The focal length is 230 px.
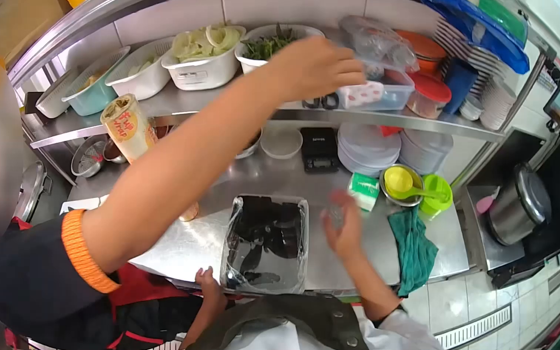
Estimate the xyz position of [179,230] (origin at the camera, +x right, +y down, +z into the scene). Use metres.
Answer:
(-0.345, 0.186, 0.708)

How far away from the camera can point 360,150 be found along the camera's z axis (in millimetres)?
723

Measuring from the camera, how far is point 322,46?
0.258m

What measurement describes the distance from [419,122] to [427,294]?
1243 millimetres

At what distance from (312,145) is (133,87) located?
0.644 meters

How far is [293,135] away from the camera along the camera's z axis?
84.8 cm

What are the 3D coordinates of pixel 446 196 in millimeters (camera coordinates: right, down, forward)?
(543, 66, 600)

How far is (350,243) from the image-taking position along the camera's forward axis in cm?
39.5

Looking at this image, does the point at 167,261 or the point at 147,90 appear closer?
the point at 147,90

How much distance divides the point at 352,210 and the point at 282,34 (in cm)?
46.7

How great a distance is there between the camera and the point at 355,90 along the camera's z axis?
0.399m

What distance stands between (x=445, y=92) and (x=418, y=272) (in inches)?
20.72

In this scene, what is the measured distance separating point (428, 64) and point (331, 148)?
47.2 centimetres

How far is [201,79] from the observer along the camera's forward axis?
1.534 ft

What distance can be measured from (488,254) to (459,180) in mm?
729

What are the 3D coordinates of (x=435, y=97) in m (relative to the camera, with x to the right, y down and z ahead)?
(0.332, -0.171, 0.389)

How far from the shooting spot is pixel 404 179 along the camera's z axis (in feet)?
2.313

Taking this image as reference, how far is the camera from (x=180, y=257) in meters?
0.652

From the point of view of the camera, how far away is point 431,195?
65.9cm
